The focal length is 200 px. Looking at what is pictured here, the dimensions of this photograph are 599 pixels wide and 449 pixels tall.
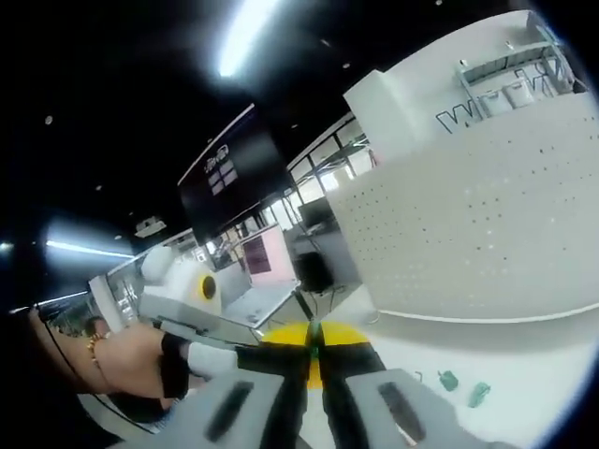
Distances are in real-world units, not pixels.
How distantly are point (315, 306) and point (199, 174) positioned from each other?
7.311ft

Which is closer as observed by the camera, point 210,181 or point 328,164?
point 210,181

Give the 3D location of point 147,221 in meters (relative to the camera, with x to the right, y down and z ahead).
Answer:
(-4.365, -0.216, 3.891)

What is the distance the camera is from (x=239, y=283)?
3.750 meters

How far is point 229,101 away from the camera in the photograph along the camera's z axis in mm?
2079

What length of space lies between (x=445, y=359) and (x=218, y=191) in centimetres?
87.7

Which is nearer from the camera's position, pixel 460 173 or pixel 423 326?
pixel 460 173

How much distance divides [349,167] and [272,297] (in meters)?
3.887

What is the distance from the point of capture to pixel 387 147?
99.01 inches

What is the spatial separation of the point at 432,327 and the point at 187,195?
106.5 cm

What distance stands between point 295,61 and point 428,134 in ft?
6.491

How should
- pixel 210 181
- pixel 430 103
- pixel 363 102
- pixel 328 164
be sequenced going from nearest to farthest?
pixel 210 181
pixel 430 103
pixel 363 102
pixel 328 164

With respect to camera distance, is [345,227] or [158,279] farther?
[345,227]

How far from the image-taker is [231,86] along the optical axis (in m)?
1.821

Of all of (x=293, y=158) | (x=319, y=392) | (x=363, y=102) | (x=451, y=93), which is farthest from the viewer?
(x=293, y=158)

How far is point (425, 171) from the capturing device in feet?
0.931

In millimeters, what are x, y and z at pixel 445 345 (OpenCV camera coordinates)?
(269, 235, 280)

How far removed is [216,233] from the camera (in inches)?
31.11

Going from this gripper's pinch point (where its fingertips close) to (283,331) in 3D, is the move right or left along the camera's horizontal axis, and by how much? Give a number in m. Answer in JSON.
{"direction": "left", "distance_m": 0.026}

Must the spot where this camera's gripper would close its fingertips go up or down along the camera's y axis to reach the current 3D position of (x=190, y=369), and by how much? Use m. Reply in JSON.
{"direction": "down", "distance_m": 0.042}

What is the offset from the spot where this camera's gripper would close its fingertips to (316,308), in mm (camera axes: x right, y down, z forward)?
(45, 978, 2328)

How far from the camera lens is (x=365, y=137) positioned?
351.7cm

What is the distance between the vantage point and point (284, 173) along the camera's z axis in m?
0.582

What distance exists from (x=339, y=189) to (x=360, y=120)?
9.119 ft

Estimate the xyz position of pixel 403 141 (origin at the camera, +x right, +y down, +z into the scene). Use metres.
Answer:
(1.235, -1.187, 2.293)

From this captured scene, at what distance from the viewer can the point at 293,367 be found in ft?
0.200

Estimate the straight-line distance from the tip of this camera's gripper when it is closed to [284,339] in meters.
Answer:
0.052
